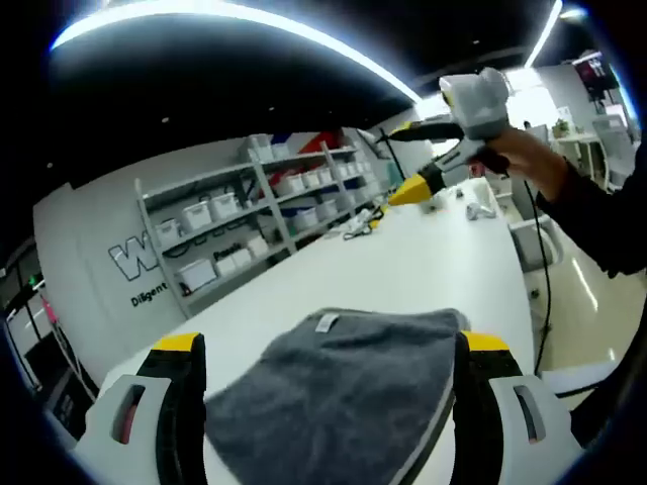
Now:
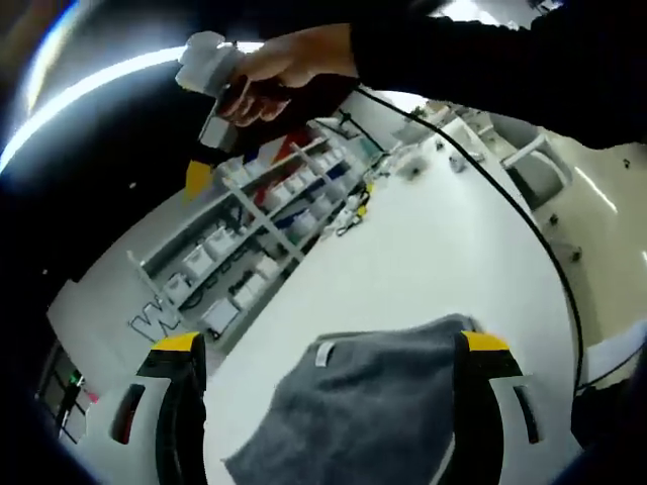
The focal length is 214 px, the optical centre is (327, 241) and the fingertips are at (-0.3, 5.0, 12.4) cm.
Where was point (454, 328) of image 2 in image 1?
[450, 317]
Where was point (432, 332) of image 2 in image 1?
[430, 318]
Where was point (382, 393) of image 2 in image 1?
[389, 353]
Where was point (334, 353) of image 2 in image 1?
[337, 323]
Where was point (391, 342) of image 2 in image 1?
[397, 320]
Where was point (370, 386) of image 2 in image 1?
[378, 347]
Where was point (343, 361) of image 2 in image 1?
[348, 329]
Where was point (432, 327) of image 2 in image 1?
[431, 315]
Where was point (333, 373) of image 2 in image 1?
[338, 336]
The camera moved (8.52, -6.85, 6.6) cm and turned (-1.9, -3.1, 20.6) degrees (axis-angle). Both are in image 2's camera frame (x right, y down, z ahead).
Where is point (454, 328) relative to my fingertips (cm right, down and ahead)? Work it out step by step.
Match in image 1: (450, 317)
Lens distortion: too large to triangulate
Depth: about 19.6 cm
Right of the camera: about 14.3 cm
Down from the camera: about 9.9 cm
From the fingertips = (right, down, depth) - fingertips = (14.3, 9.9, 19.6) - (-0.3, 5.0, 12.4) = (14.6, 4.9, 7.2) cm
Between the fingers? no
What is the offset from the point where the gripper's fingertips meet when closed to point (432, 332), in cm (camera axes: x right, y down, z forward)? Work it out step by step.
Match in image 1: (430, 318)
Lens distortion: too large to triangulate
Depth: about 22.0 cm
Right of the camera: about 12.7 cm
Down from the camera: about 11.1 cm
From the fingertips = (right, down, depth) - fingertips = (12.7, 11.1, 22.0) - (-0.3, 5.0, 12.4) = (13.0, 6.1, 9.6) cm
Between the fingers? no
